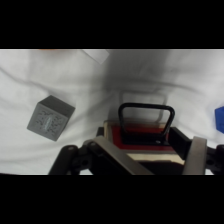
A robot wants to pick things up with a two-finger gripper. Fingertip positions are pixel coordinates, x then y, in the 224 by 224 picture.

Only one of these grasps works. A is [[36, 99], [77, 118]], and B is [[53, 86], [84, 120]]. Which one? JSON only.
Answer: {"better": "A", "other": "slips"}

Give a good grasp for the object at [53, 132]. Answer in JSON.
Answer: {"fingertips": [[34, 107], [72, 125]]}

